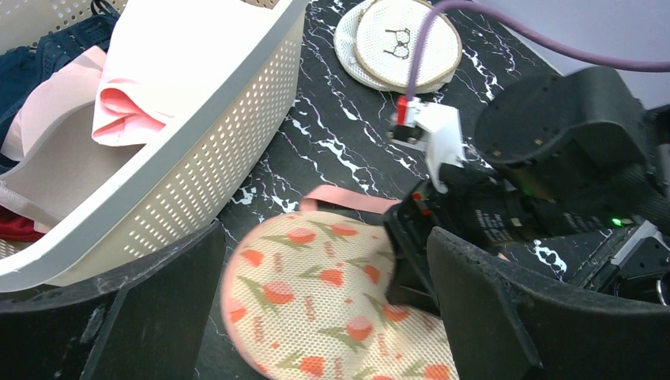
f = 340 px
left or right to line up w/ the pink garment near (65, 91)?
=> left
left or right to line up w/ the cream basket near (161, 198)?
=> left
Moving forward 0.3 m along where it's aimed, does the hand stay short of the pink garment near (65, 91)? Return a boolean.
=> false
